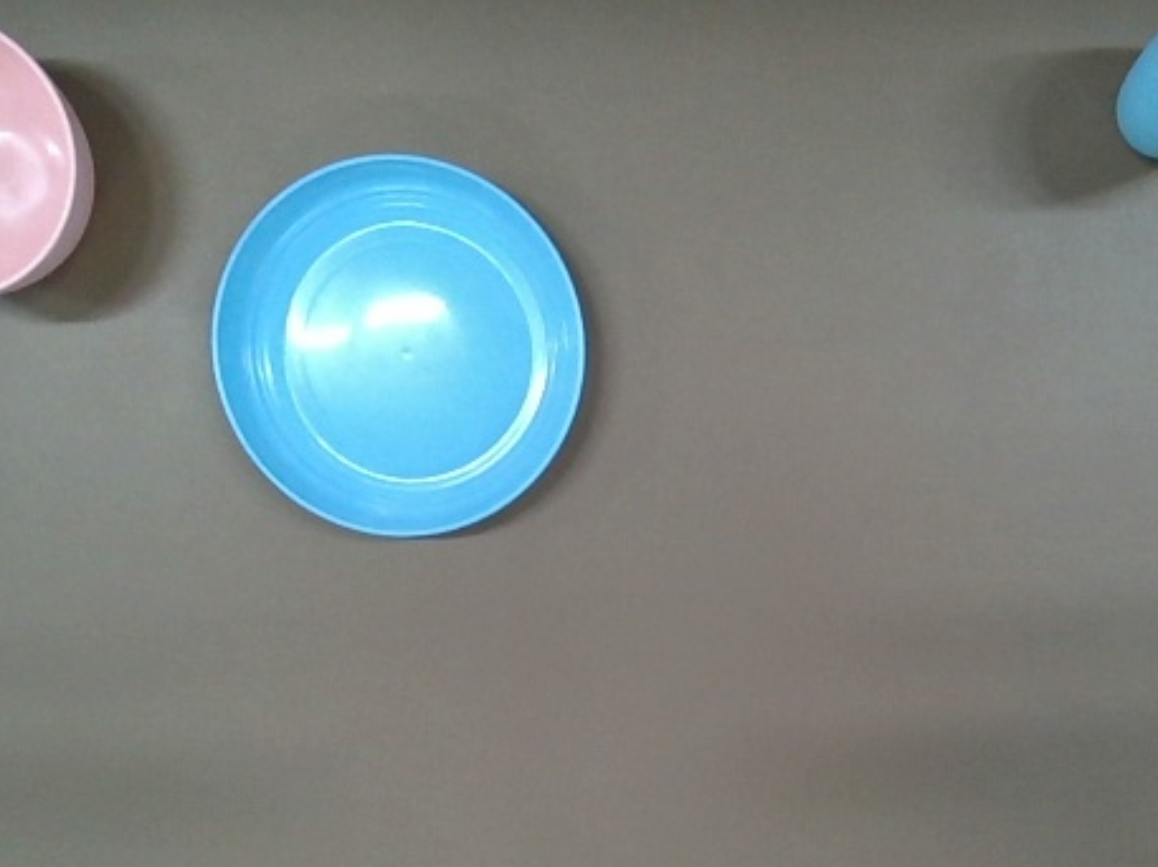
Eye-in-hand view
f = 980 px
**Give your best guess for how wide the blue plate at (x=396, y=310) is. (in mm)**
197

**What distance separates the blue plate at (x=396, y=310) from the camera? (in mm)**
532

